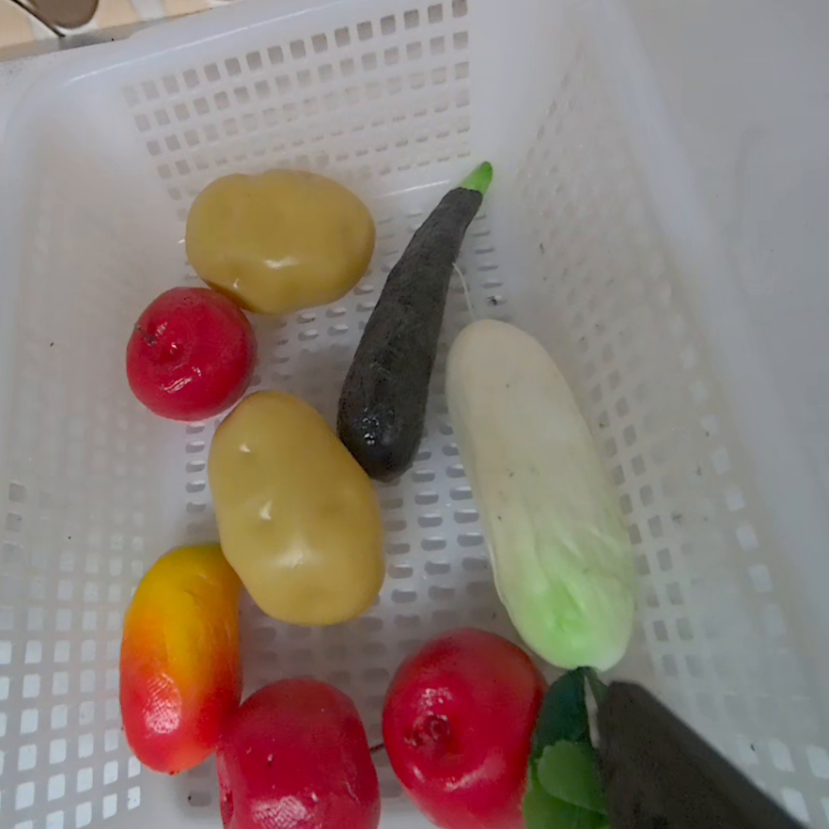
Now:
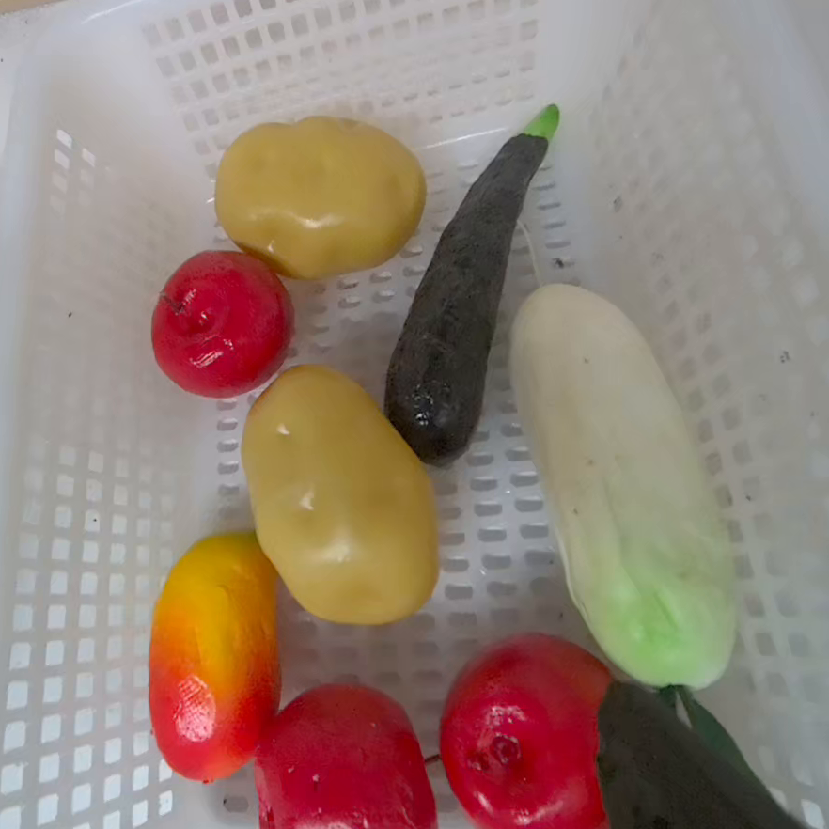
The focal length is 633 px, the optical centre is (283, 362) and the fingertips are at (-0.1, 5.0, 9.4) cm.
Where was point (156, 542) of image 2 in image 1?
[128, 555]
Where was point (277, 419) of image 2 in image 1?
[240, 439]
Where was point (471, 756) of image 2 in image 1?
[407, 734]
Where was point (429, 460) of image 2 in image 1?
[376, 476]
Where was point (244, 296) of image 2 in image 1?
[211, 328]
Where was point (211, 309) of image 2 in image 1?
[181, 340]
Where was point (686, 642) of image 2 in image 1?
[590, 628]
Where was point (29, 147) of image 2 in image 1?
[16, 192]
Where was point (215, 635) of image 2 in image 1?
[182, 636]
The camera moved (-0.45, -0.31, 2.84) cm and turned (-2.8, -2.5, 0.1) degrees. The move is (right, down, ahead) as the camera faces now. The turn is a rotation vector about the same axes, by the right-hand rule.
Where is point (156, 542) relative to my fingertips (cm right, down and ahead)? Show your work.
Same point in image 1: (128, 555)
Lens distortion: small, but non-square pixels can throw off triangulation
Depth ~ 26.4 cm
Right of the camera ~ -5.3 cm
Down from the camera ~ 7.1 cm
From the fingertips = (right, down, depth) - fingertips = (-5.3, 7.1, 26.4) - (-0.1, 5.0, 9.4) = (-5.2, 2.1, 17.0) cm
Would the fingertips close on that exact spot? no
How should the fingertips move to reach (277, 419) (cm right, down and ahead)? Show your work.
Same point in image 1: (240, 439)
Lens distortion: small, but non-square pixels can throw off triangulation
Depth ~ 23.6 cm
Right of the camera = (x - centre x) * depth / focal length = (277 - 283) * 23.6 / 633 = -0.2 cm
Down from the camera = (y - centre y) * depth / focal length = (419 - 362) * 23.6 / 633 = 2.1 cm
From the fingertips = (right, down, depth) - fingertips = (-0.2, 2.1, 23.6) - (-0.1, 5.0, 9.4) = (-0.1, -2.9, 14.2) cm
Would the fingertips close on that exact spot? no
